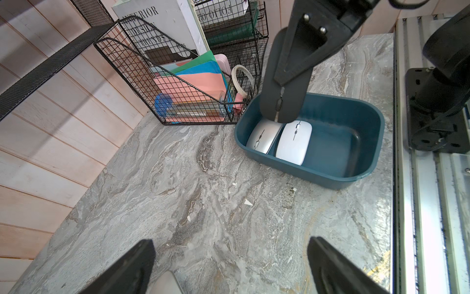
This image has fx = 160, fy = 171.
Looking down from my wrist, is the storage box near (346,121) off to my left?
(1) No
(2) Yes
(1) No
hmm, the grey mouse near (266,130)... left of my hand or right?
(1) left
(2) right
(2) right
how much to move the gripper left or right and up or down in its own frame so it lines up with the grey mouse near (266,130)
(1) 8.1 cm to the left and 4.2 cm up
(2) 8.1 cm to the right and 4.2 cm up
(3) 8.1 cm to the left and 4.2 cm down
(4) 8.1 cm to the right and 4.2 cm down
(4) 8.1 cm to the right and 4.2 cm down
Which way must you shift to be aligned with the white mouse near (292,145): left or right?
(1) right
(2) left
(1) right
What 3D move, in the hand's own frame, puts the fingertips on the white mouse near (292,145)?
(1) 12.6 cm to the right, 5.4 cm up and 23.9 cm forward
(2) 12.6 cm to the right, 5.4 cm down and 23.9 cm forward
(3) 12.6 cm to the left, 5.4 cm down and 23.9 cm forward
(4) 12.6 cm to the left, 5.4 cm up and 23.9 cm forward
(2) 12.6 cm to the right, 5.4 cm down and 23.9 cm forward
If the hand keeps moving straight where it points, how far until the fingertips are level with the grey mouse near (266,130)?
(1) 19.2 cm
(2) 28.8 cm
(2) 28.8 cm
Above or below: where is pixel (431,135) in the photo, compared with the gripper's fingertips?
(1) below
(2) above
(2) above
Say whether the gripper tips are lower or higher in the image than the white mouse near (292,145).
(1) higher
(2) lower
(2) lower
